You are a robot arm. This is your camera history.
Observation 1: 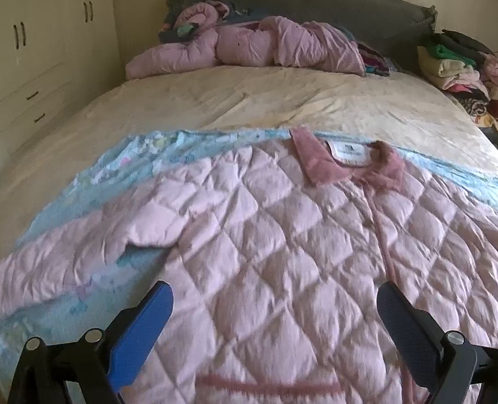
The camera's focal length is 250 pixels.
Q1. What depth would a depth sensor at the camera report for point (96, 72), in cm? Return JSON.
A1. {"estimate_cm": 186.2}

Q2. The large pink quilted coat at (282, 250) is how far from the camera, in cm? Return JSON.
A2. {"estimate_cm": 30.9}

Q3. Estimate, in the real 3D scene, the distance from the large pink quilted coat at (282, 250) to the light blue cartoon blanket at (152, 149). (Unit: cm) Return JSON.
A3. {"estimate_cm": 43.6}

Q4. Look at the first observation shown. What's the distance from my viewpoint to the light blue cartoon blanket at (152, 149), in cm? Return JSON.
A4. {"estimate_cm": 58.0}

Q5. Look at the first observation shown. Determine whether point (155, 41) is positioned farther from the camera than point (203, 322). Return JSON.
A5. {"estimate": true}

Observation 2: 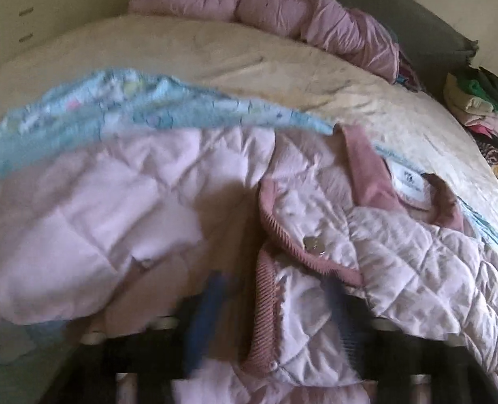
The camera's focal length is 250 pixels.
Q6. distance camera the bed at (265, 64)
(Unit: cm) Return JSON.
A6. {"estimate_cm": 56.8}

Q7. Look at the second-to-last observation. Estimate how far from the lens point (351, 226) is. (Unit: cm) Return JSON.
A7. {"estimate_cm": 33.5}

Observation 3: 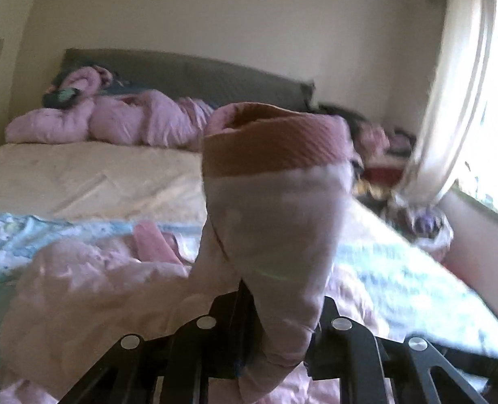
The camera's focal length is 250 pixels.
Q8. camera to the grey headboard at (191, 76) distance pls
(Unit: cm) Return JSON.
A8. {"estimate_cm": 170.4}

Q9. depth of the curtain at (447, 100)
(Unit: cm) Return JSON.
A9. {"estimate_cm": 131.8}

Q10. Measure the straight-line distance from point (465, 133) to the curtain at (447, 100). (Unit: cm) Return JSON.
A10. {"estimate_cm": 29.9}

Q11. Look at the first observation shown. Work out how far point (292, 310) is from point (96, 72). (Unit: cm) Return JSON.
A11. {"estimate_cm": 264.8}

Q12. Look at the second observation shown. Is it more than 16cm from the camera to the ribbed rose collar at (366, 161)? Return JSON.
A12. {"estimate": true}

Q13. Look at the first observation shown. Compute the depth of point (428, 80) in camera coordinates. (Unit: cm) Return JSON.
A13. {"estimate_cm": 127.2}

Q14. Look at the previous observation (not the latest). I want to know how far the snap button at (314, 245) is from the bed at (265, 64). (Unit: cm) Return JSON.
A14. {"estimate_cm": 56.3}

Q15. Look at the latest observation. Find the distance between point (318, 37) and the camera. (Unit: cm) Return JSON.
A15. {"estimate_cm": 193.2}

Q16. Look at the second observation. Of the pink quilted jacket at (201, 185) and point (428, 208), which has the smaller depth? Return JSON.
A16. {"estimate": "pink quilted jacket at (201, 185)"}

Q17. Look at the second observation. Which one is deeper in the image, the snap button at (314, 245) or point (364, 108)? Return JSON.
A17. {"estimate": "point (364, 108)"}

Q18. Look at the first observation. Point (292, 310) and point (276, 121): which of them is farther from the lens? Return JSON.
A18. {"estimate": "point (276, 121)"}

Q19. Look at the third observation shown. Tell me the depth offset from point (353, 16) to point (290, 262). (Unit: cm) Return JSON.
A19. {"estimate_cm": -179.6}

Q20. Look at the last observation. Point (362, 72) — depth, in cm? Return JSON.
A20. {"estimate_cm": 214.9}

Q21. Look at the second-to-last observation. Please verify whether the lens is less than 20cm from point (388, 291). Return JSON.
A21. {"estimate": true}

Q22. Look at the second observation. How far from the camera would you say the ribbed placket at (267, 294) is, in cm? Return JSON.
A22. {"estimate_cm": 12.2}

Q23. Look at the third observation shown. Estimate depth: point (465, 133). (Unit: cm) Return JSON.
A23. {"estimate_cm": 122.7}

